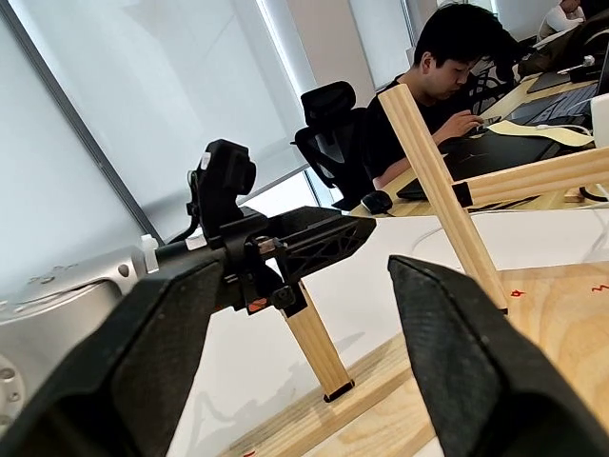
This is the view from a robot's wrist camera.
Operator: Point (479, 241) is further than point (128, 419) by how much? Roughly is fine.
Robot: 19 centimetres
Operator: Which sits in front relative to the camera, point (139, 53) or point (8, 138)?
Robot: point (8, 138)
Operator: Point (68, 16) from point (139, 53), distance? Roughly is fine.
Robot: 26 centimetres
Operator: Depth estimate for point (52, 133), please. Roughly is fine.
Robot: 106 centimetres
